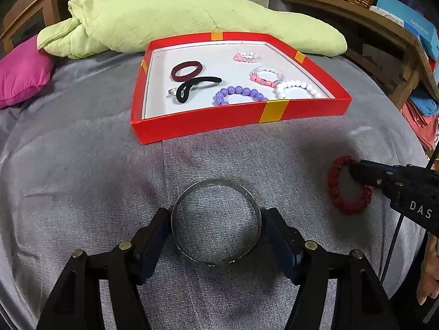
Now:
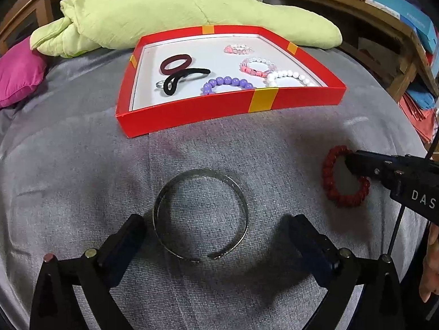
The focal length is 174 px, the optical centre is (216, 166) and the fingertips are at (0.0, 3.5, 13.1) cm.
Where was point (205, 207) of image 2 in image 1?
[220, 214]
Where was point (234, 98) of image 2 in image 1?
[247, 109]
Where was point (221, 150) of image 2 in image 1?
[234, 159]
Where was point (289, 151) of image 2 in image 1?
[298, 161]
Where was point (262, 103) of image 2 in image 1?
[273, 114]
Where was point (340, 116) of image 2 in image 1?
[345, 126]
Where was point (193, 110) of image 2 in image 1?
[206, 120]
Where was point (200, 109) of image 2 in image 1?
[214, 119]
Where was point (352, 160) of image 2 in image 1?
[356, 169]
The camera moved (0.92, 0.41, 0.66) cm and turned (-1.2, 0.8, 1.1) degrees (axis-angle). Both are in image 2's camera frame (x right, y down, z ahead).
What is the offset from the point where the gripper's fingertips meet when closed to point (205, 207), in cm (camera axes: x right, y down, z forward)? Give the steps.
Same point in image 1: (220, 214)
Lens distortion: small
Without the rotation = (220, 214) rotated by (1.2, -0.8, -1.1) degrees = (218, 210)
Disparity in x = 218 - 205 = 13 px
Pixels from centre = 218 - 216 = 2 px
Depth = (focal length * move right - pixels from centre * move ahead) / disparity = (174 * 0.92 - 2 * 0.66) / 13 = (160.08 - 1.32) / 13 = 158.76 / 13 = 12.2 cm
Right of the camera = (x - centre x) * depth / focal length = (205 - 216) * 12.2 / 174 = -0.8 cm
Down from the camera = (y - centre y) * depth / focal length = (207 - 166) * 12.2 / 174 = 2.9 cm
Offset = (right, down, depth) - fingertips = (-0.8, 2.9, 12.2) - (0.0, 3.5, 13.1) = (-0.8, -0.6, -0.9) cm
Would the fingertips close on that exact spot? yes
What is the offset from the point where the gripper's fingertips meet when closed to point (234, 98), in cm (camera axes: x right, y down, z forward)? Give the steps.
Same point in image 1: (247, 109)
Lens distortion: small
Without the rotation = (247, 109) rotated by (1.2, -0.8, -1.1) degrees = (244, 105)
Disparity in x = 244 - 234 = 10 px
Pixels from centre = 244 - 216 = 28 px
Depth = (focal length * move right - pixels from centre * move ahead) / disparity = (174 * 0.92 - 28 * 0.66) / 10 = (160.08 - 18.48) / 10 = 141.6 / 10 = 14.2 cm
Right of the camera ~ 1.6 cm
Down from the camera ~ -5.9 cm
Offset = (right, down, depth) - fingertips = (1.6, -5.9, 14.2) - (0.0, 3.5, 13.1) = (1.6, -9.4, 1.1) cm
Would the fingertips close on that exact spot? no
